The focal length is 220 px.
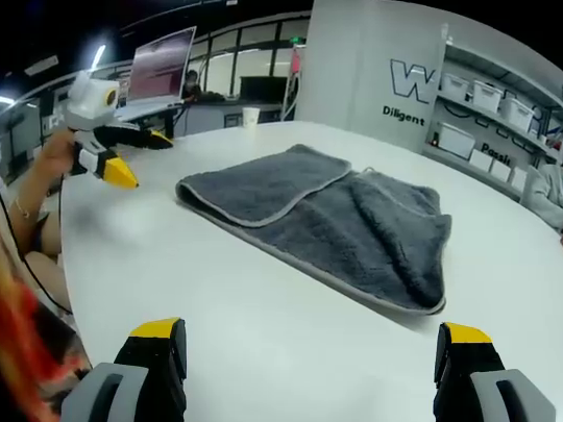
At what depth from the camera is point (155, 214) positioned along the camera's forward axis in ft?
0.93

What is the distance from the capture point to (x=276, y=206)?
0.980 feet

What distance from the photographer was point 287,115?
8.955 ft

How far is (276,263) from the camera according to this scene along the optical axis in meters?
0.22

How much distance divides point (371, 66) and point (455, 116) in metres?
1.16

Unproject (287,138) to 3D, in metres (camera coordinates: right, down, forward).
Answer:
(0.017, -0.255, 0.741)

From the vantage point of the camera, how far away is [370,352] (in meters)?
0.14

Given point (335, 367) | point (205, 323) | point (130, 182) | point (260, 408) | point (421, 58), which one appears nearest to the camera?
point (260, 408)

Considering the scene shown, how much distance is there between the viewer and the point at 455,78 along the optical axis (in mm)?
1311

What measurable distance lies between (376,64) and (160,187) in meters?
2.79

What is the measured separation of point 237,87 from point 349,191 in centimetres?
464.8

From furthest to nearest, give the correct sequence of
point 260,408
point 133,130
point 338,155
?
1. point 338,155
2. point 133,130
3. point 260,408

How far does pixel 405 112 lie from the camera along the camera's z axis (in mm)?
2132

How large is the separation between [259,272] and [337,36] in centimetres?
304.4

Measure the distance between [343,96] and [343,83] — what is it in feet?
0.56

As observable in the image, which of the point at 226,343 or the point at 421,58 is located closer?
the point at 226,343

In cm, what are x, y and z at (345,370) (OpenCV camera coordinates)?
(4.4, 11.7, 12.6)

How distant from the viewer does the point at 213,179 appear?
1.072 feet

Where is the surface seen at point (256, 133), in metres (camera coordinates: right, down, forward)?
(-0.093, -0.282, 0.770)

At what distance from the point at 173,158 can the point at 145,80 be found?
15.41 inches

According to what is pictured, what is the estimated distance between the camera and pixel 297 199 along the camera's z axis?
0.32 metres

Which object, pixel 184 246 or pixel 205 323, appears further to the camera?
pixel 184 246

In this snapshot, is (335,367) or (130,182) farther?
(130,182)
